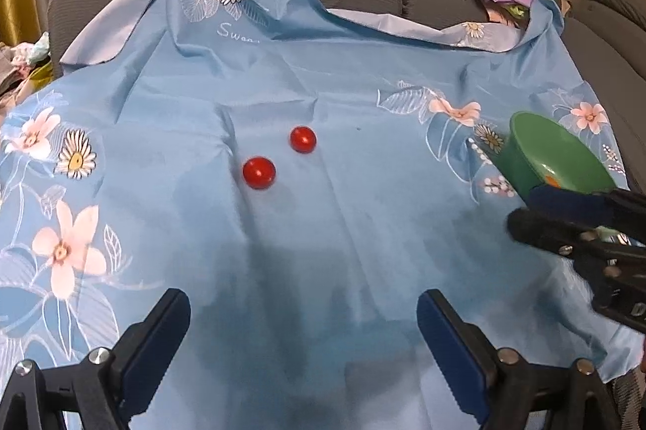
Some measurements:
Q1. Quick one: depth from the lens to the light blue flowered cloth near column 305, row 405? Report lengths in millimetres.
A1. 140mm.

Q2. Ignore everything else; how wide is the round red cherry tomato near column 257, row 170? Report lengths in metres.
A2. 0.029m.

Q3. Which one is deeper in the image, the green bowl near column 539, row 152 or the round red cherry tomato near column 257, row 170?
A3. The green bowl.

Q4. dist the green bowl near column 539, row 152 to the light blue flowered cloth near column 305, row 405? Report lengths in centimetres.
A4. 44.0cm.

